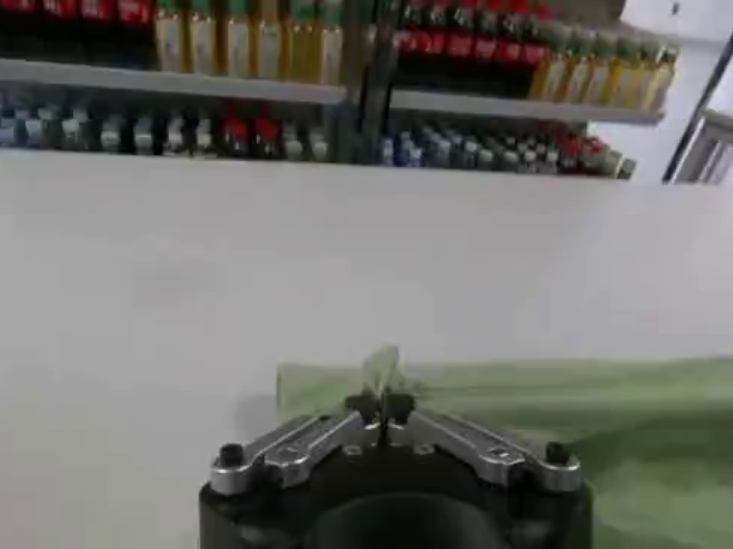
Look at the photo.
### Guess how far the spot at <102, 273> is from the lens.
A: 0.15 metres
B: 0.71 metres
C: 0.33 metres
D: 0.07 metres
C

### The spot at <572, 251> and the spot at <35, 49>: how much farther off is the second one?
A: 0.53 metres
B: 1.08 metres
A

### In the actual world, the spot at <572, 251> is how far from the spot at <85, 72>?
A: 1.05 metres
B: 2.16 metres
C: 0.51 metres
A

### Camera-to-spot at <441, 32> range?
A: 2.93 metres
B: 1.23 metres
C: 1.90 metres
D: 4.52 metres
B

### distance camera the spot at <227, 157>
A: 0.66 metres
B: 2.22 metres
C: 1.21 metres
C

